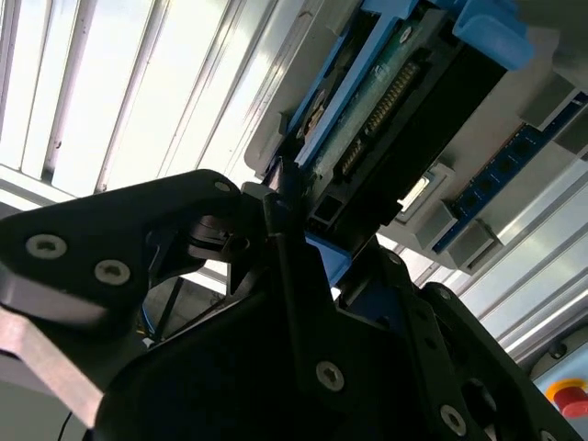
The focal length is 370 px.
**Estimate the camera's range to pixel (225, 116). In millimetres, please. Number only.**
257

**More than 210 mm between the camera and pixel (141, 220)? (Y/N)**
N.

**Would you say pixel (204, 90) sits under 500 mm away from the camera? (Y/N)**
Y.

